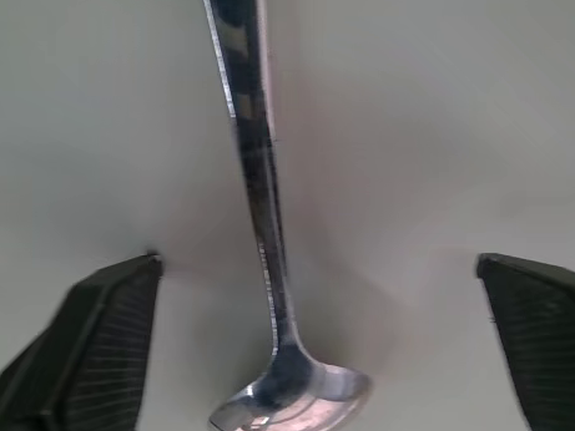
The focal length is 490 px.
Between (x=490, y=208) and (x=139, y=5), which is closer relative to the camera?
(x=139, y=5)

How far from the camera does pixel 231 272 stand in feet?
0.329

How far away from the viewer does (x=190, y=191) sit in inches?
3.55

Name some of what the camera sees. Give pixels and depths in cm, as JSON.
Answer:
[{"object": "metal spoon", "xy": [265, 203], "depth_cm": 9.4}]

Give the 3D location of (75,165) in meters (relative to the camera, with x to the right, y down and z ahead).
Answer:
(-0.038, -0.009, 0.085)

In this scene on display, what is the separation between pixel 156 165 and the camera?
8.7 cm

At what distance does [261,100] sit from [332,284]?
45 millimetres

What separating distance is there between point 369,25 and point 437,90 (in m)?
0.019

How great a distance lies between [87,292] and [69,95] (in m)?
0.034

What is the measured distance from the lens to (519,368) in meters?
0.089

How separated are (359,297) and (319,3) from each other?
0.063m

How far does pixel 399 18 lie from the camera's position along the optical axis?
87mm

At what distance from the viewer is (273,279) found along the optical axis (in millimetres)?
103

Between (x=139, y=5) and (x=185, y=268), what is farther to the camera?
(x=185, y=268)

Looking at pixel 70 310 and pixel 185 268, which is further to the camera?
pixel 185 268

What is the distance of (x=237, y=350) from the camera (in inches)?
4.41

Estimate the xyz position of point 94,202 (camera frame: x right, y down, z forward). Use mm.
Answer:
(-36, -2, 89)

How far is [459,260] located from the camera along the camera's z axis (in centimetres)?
11.4
